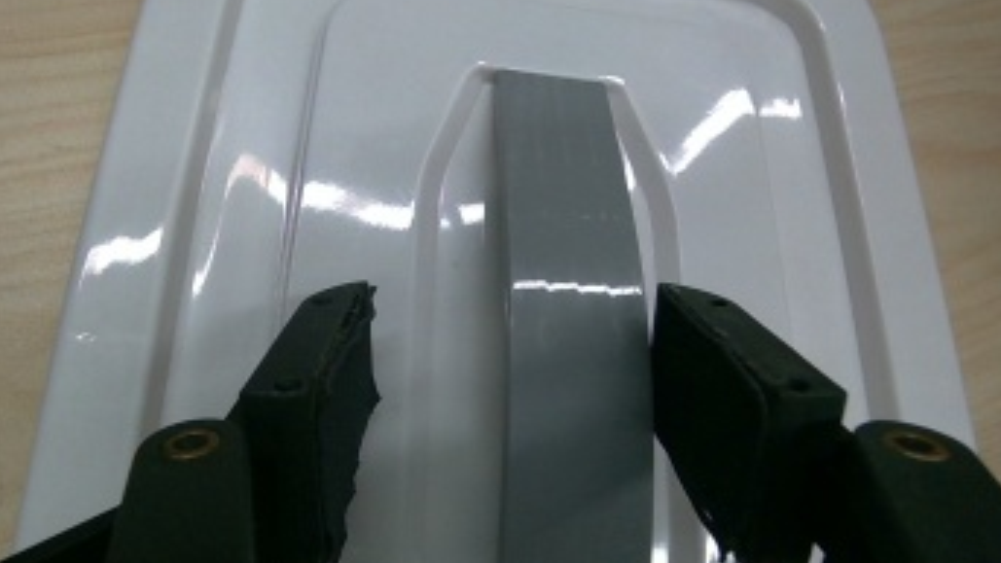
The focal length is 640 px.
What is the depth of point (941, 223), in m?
0.157
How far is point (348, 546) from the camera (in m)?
0.116
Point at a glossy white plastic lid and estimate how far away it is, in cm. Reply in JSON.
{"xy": [296, 173], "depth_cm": 13.5}
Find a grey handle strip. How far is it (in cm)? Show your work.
Location: (579, 441)
Opposite edges: (513, 363), (647, 362)
Span in the image = √((647 − 513)² + (363 − 362)²) = 134 px
True span ≈ 2.1 cm
Distance from the camera = focal length × true span / span in the image = 640 × 2.1 / 134 = 10.0 cm
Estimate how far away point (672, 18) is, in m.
0.162
